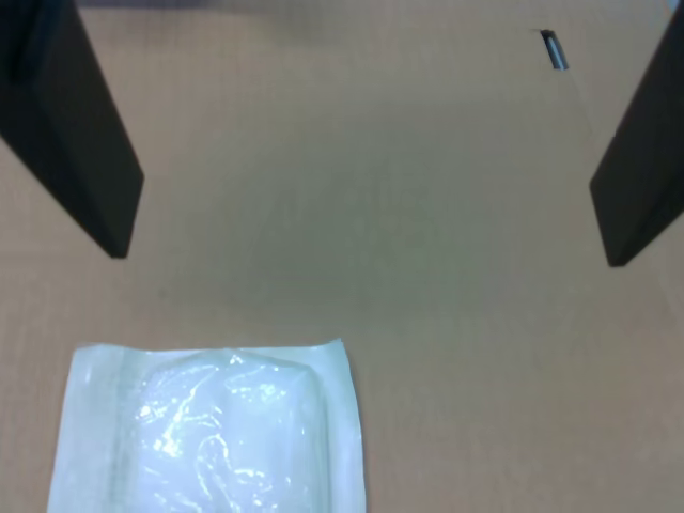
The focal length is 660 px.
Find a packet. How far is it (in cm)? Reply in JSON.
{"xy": [208, 428], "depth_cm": 17.8}
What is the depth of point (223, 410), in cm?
18.2
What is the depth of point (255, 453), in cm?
17.8
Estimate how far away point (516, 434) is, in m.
0.216
